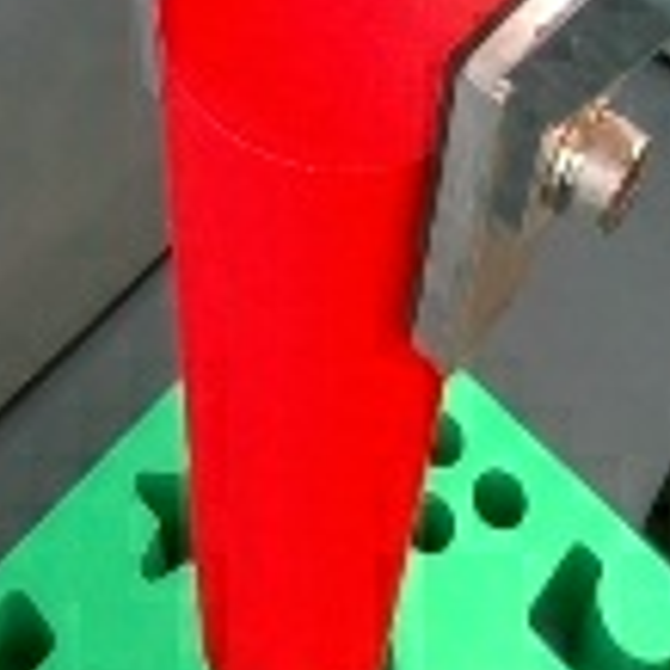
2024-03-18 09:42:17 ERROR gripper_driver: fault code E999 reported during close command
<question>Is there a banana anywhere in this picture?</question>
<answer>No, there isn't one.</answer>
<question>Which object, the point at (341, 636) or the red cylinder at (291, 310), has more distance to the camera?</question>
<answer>The point at (341, 636), I'd say.</answer>
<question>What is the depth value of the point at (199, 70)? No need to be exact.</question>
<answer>That's 14 cm.</answer>
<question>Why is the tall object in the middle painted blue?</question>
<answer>The tall object in the middle is actually red, not blue.</answer>
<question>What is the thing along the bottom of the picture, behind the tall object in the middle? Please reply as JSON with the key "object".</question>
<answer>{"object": "green board with shaped holes"}</answer>
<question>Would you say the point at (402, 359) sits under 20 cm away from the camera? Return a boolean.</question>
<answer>True</answer>
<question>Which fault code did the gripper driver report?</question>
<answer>The gripper driver reported fault code E999.</answer>
